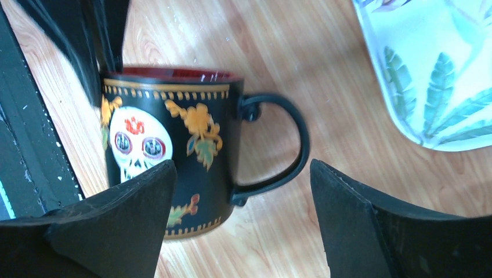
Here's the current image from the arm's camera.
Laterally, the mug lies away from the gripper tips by 0.033 m left.
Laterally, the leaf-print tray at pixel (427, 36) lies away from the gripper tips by 0.152 m right.
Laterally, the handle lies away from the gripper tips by 0.003 m right.
